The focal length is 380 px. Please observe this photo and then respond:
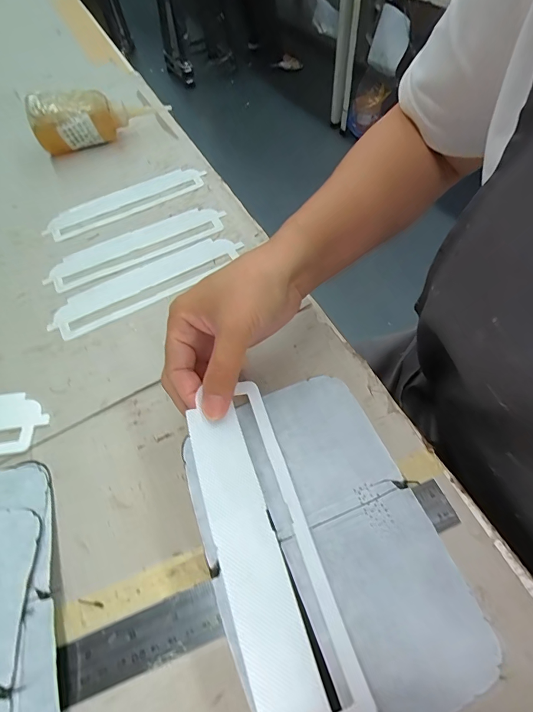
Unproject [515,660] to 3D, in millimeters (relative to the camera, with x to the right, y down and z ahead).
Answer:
(128, 156, 197)

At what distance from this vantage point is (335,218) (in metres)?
0.272

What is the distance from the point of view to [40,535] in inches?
9.59

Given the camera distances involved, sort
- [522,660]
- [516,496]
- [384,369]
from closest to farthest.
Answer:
1. [522,660]
2. [516,496]
3. [384,369]

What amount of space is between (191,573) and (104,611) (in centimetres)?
5.5

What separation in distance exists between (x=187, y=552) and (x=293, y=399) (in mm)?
125

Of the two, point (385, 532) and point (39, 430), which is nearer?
point (385, 532)

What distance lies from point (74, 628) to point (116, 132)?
0.547 metres

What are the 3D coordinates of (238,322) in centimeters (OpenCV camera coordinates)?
(-1.7, -2.0, 22.7)

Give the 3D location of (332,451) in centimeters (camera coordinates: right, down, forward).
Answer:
(4.6, 6.6, 26.5)

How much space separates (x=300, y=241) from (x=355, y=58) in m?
1.659

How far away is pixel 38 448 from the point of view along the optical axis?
285 millimetres

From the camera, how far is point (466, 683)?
19.5 centimetres

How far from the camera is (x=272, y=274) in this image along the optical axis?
0.780ft

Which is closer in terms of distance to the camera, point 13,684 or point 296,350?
point 13,684

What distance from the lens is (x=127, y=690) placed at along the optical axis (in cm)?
20.8

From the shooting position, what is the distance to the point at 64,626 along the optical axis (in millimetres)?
225

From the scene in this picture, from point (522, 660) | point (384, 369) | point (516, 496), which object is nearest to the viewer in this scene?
point (522, 660)

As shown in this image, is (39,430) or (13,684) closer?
(13,684)

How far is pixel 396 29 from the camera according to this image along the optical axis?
1282mm

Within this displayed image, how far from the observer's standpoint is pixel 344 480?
0.835ft

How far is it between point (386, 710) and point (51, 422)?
278 mm

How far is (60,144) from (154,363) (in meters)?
0.366
